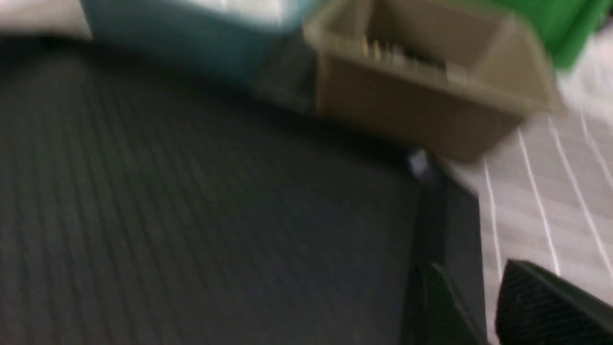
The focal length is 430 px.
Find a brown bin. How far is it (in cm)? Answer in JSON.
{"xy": [421, 96], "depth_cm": 35.8}
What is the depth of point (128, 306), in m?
0.225
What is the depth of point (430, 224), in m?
0.320
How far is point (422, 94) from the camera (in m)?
0.356
